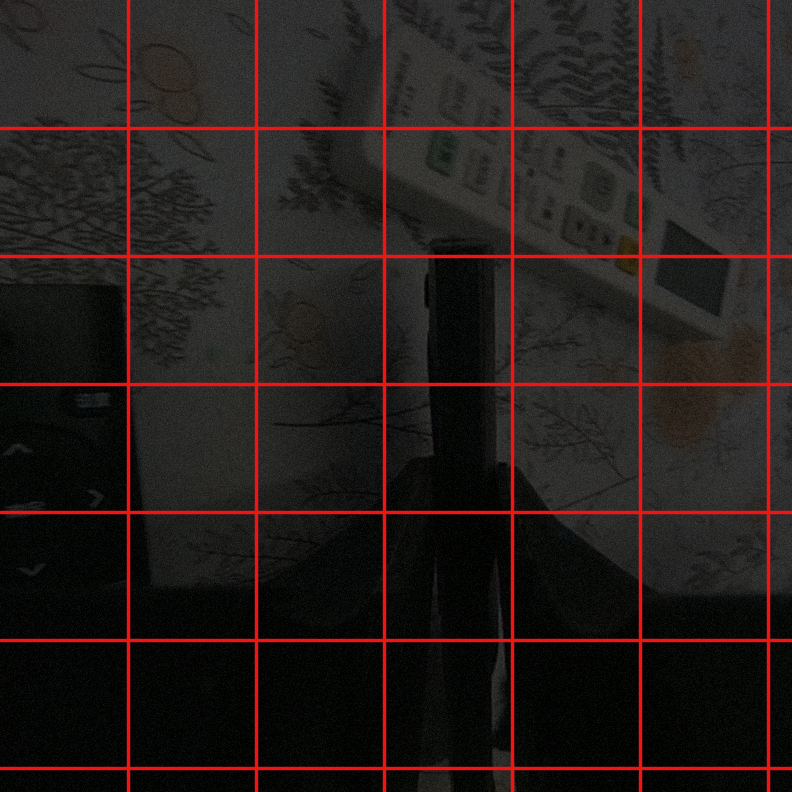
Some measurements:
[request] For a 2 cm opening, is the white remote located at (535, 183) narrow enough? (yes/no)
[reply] no
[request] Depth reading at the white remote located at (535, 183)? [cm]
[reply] 17.0 cm, roughly.
